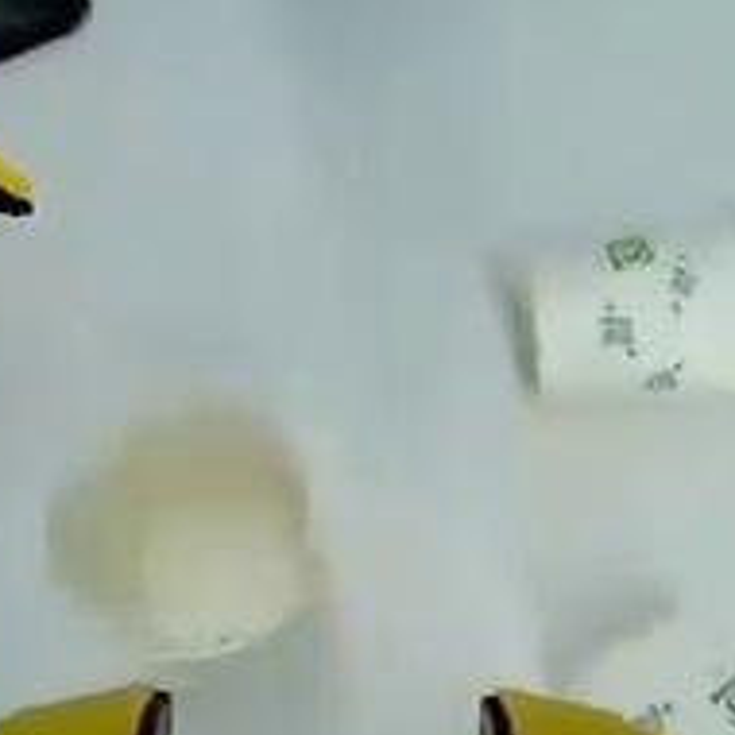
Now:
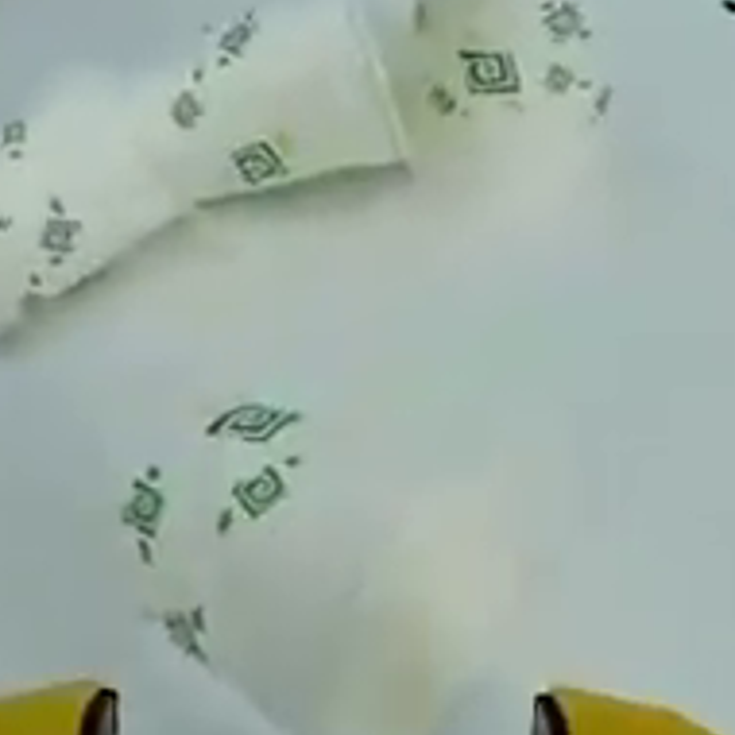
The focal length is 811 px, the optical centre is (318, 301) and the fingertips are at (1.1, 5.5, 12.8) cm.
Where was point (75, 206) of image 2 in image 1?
[687, 370]
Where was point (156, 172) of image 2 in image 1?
out of view
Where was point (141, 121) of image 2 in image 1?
out of view
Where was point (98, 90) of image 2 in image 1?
out of view
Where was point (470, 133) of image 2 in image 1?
out of view
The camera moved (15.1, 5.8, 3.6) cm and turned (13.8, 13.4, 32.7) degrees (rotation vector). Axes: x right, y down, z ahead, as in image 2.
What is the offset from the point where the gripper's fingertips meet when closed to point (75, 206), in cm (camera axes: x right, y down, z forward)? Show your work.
Match in image 1: (687, 370)
Lens distortion: too large to triangulate
Depth ≈ 23.7 cm
Right of the camera ≈ -7.4 cm
Down from the camera ≈ -2.9 cm
Offset = (right, down, depth) - fingertips = (-7.4, -2.9, 23.7) - (1.1, 5.5, 12.8) = (-8.5, -8.4, 10.9) cm
Is that point where the fingertips would close? no
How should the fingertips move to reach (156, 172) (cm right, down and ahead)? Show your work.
Match in image 1: out of view, so can't triangulate
Depth ≈ 24.4 cm
Right of the camera ≈ -5.0 cm
Down from the camera ≈ -4.0 cm
Offset = (right, down, depth) - fingertips = (-5.0, -4.0, 24.4) - (1.1, 5.5, 12.8) = (-6.1, -9.5, 11.6) cm
Is that point where the fingertips would close? no
